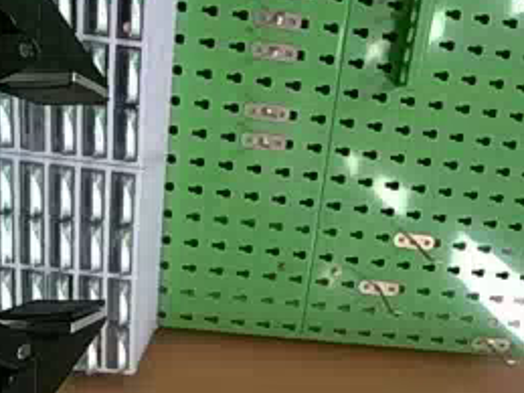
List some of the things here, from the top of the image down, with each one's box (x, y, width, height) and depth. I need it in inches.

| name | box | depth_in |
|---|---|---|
| small beige hook plate | [255, 10, 48, 20] | 27.9 |
| small beige hook plate | [253, 43, 46, 20] | 28.4 |
| small beige hook plate | [245, 103, 46, 19] | 29.3 |
| small beige hook plate | [243, 134, 44, 18] | 29.7 |
| small beige hook plate | [395, 233, 42, 18] | 32.0 |
| small beige hook plate | [358, 282, 43, 16] | 32.8 |
| small beige hook plate | [471, 338, 41, 17] | 34.4 |

